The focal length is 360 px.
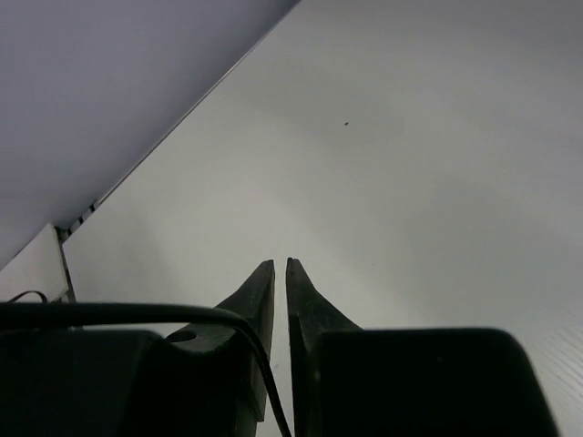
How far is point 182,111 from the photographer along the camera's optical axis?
663mm

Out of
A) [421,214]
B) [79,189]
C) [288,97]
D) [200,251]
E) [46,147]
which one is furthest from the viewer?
[79,189]

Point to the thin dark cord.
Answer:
(136,314)

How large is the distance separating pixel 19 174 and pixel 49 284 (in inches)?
7.61

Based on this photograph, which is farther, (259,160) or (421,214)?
(259,160)

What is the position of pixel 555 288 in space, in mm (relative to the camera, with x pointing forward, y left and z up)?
(250, -184, -47)

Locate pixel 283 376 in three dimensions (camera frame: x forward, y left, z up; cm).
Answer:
(31.3, 0.8, -13.6)

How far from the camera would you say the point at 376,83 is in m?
0.43

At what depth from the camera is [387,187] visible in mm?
354

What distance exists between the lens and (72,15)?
1.661 feet

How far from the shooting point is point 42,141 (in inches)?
22.67

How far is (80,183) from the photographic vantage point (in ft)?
2.11

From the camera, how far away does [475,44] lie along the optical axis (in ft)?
1.27

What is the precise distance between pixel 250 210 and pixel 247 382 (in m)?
0.35

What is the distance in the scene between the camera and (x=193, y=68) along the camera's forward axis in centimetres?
63.2

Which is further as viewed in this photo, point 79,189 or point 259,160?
point 79,189

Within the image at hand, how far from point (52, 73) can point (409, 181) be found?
0.54 metres

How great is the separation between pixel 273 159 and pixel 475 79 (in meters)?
0.24
